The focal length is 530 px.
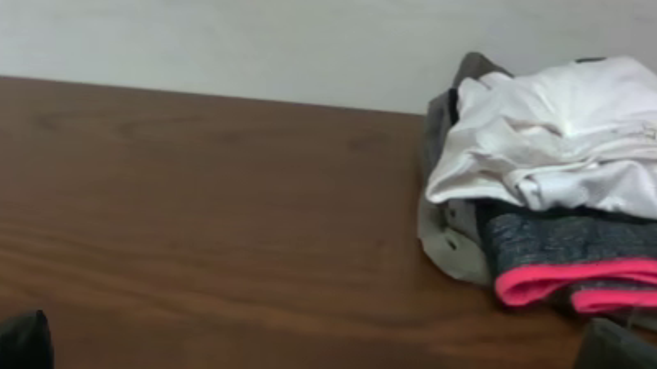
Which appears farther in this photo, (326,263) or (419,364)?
(326,263)

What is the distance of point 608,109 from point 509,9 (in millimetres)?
184

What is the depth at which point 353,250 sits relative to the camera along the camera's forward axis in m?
0.397

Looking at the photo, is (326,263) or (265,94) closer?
(326,263)

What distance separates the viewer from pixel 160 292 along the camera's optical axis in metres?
0.345

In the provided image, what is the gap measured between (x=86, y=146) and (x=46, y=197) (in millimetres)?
89

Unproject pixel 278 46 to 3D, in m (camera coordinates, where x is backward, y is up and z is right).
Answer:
(-0.590, 0.155, -0.056)

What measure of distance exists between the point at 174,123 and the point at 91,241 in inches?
7.96

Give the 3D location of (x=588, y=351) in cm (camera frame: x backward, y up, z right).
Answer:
(-9.4, -2.9, 4.5)

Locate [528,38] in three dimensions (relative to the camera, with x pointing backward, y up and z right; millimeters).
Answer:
(-561, 155, 210)

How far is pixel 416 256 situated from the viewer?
395mm

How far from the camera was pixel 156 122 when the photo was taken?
556 millimetres

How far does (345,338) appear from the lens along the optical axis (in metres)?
0.324

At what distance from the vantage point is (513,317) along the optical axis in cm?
34.9

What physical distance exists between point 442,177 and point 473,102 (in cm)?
10.4

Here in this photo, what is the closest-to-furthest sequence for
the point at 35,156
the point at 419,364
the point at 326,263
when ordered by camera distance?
the point at 419,364 < the point at 326,263 < the point at 35,156

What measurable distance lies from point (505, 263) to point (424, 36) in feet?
1.072

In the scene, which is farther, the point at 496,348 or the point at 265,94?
the point at 265,94

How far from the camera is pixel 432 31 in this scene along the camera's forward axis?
1.859ft

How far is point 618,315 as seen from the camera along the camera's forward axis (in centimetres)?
33.2

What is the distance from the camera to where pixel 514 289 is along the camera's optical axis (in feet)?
1.043

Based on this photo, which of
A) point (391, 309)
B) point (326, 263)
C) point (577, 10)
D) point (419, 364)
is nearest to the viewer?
point (419, 364)

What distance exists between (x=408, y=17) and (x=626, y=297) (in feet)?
1.194
